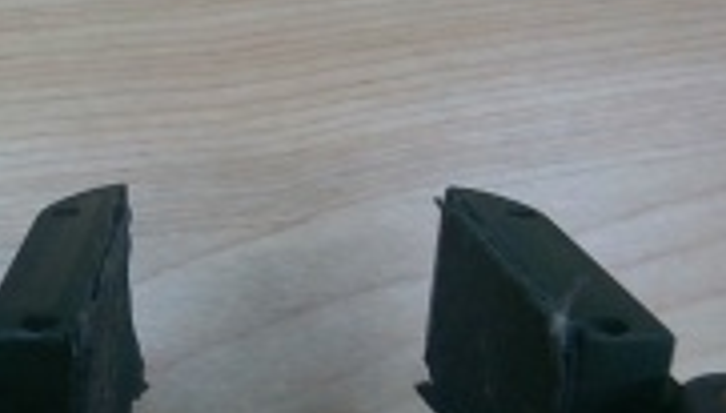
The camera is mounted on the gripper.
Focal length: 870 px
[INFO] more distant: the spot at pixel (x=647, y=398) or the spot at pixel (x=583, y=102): the spot at pixel (x=583, y=102)
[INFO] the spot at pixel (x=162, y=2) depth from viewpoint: 14.9 centimetres
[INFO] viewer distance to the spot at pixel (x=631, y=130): 15.5 centimetres
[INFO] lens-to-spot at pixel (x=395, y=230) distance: 13.6 centimetres
